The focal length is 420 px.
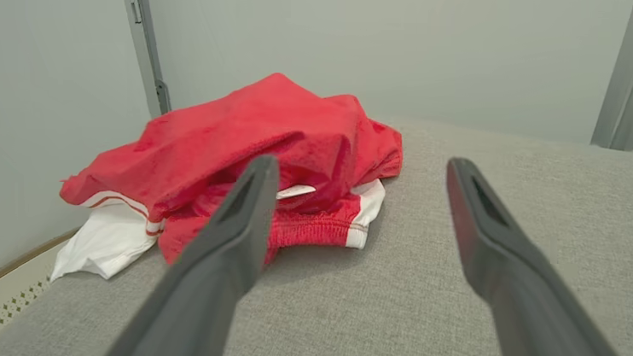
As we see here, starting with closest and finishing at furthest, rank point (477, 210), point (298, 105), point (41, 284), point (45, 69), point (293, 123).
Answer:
1. point (477, 210)
2. point (293, 123)
3. point (298, 105)
4. point (45, 69)
5. point (41, 284)

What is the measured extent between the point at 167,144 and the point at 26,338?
16.0cm

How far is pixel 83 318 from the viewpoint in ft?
0.972

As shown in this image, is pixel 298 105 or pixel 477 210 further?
pixel 298 105

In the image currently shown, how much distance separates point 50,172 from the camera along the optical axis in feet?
2.158

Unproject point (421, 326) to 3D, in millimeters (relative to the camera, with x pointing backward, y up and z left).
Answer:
(-266, -94, -67)

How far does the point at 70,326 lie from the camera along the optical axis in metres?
0.292

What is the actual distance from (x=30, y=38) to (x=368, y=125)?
499 mm

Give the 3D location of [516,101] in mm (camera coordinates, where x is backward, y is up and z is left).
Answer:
(-741, 143, -373)

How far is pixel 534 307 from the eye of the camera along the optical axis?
2.59 inches

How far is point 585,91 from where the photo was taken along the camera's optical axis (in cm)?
68.9

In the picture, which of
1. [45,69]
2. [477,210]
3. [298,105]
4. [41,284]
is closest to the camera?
[477,210]

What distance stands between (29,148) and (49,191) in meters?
0.080

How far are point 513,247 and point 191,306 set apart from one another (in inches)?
2.26

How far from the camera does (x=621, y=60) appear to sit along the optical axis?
0.645 meters

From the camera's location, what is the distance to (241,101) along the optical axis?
13.71 inches

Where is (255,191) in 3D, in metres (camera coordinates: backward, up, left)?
(-0.089, -0.003, 0.013)

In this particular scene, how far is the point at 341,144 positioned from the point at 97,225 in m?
0.248

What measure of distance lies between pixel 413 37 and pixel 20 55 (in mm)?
620

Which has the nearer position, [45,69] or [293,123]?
[293,123]

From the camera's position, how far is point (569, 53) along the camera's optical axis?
2.191ft

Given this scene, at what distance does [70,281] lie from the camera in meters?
0.335

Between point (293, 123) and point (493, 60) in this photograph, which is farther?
point (493, 60)
